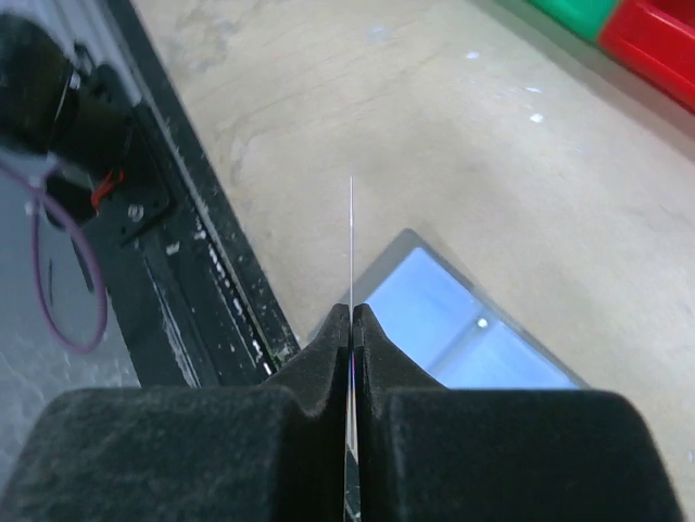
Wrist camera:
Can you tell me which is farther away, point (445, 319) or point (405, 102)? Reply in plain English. Point (405, 102) lies farther out.
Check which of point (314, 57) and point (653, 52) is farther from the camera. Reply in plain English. Point (314, 57), by depth.
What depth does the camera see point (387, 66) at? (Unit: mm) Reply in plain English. Looks like 339 millimetres.
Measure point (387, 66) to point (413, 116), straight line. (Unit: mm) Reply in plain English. Approximately 52 millimetres.
